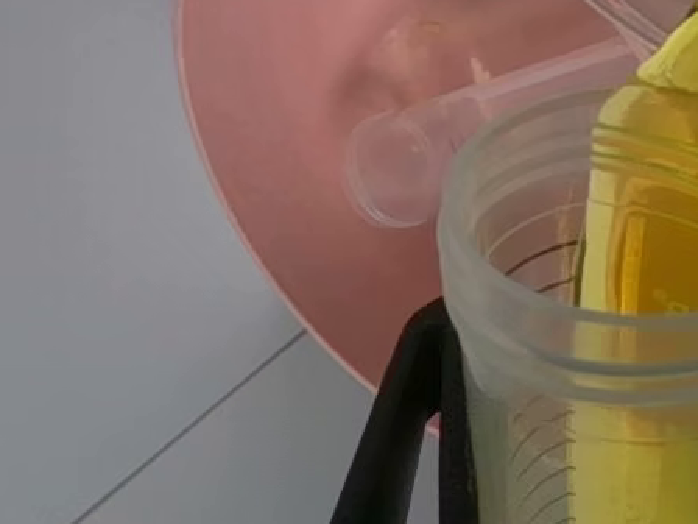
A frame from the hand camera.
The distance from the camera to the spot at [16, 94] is 30.5cm.
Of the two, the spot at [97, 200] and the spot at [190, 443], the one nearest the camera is the spot at [97, 200].
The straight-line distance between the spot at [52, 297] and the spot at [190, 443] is 11.2cm.
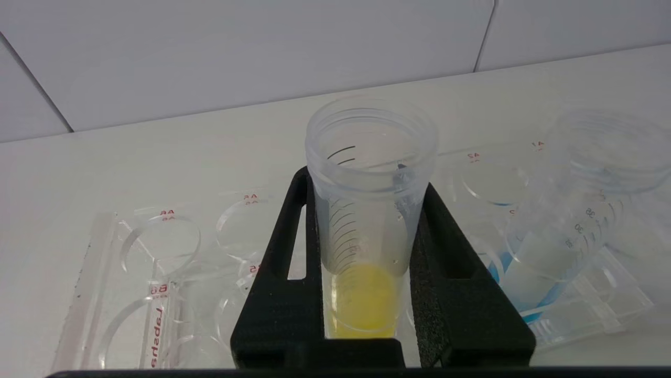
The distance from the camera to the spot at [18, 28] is 23.8cm.
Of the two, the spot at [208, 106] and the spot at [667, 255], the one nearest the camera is the spot at [667, 255].
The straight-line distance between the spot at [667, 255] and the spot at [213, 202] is 30.1cm.
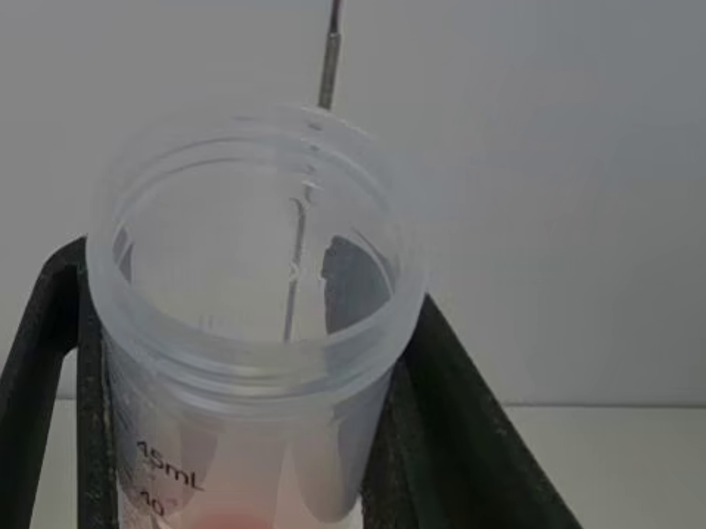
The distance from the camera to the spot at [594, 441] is 48.4cm.
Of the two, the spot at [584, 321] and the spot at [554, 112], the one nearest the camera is the spot at [554, 112].
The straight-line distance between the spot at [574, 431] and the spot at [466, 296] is 9.6cm.
